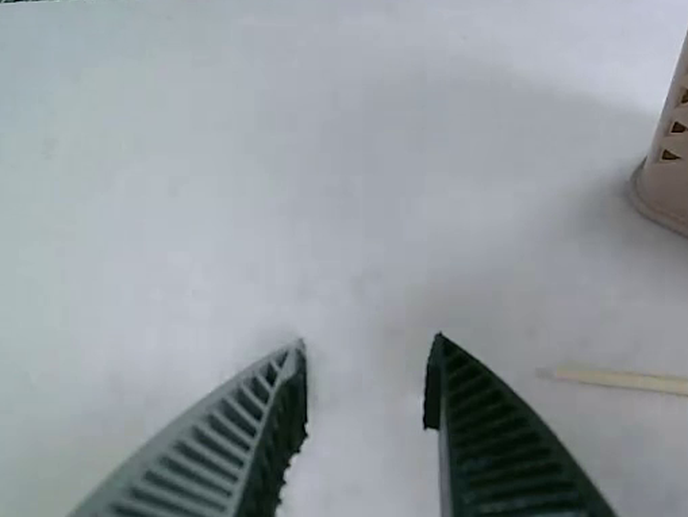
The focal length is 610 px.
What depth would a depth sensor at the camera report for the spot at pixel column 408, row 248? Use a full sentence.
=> The range from the camera to the spot at pixel column 408, row 248 is 0.252 meters.
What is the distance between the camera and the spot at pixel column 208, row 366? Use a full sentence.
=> The distance between the lens and the spot at pixel column 208, row 366 is 0.230 meters.
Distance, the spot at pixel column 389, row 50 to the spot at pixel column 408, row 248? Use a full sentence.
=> From the spot at pixel column 389, row 50 to the spot at pixel column 408, row 248 it is 0.132 meters.
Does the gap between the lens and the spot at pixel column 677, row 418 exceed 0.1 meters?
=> Yes.
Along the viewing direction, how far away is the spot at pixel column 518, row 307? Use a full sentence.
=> The distance from the camera to the spot at pixel column 518, row 307 is 0.232 meters.
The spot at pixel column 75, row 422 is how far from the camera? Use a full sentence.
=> The camera is separated from the spot at pixel column 75, row 422 by 0.223 meters.
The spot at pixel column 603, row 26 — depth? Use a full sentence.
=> The camera depth at the spot at pixel column 603, row 26 is 0.319 meters.
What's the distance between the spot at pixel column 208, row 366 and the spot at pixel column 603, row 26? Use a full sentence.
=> The spot at pixel column 208, row 366 and the spot at pixel column 603, row 26 sit about 0.260 meters from each other.
